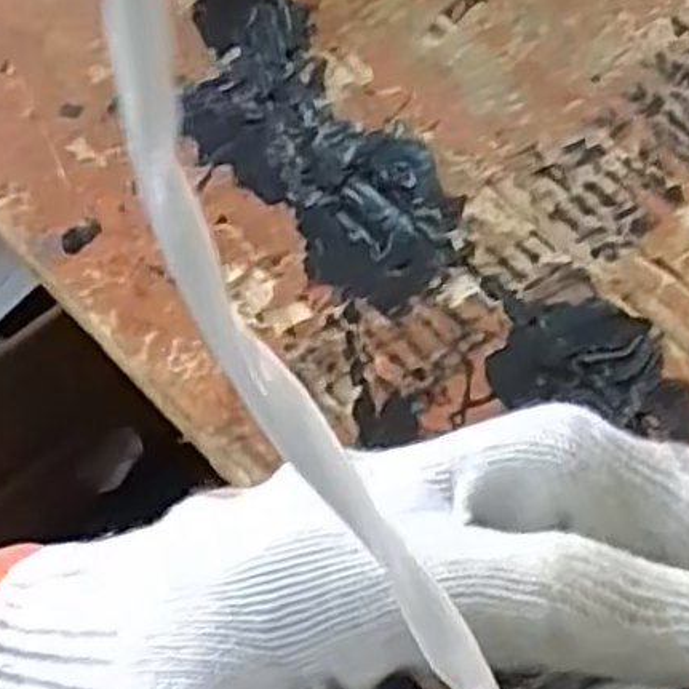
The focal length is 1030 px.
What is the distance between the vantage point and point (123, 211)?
1.368 feet

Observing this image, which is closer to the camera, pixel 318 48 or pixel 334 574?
pixel 334 574

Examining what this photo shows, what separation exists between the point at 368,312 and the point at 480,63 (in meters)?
0.14

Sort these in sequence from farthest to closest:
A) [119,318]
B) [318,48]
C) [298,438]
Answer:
[318,48] > [119,318] > [298,438]

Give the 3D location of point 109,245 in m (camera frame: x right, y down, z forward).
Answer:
(-0.092, -0.039, 0.410)

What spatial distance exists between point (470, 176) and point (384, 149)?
3.7 centimetres

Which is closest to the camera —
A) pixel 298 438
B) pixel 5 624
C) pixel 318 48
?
pixel 298 438

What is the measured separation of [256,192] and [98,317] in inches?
3.15

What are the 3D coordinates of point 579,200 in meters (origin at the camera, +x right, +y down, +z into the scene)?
(0.096, -0.059, 0.416)

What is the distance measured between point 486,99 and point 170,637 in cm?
30.4

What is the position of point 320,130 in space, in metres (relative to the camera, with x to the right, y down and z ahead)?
(-0.010, -0.090, 0.432)

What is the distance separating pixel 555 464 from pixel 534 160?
0.24 metres

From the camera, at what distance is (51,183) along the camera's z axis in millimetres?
423

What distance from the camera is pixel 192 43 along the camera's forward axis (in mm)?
458

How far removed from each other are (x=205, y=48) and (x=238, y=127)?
0.05m

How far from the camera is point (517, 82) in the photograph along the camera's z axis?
444 millimetres

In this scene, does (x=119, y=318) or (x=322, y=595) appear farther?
(x=119, y=318)

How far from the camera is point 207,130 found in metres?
0.44

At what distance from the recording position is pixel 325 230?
41.1 cm

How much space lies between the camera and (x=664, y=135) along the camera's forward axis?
43.2cm

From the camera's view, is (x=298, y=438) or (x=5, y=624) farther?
(x=5, y=624)

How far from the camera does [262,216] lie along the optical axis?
41.4cm

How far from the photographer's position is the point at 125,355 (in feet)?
1.28
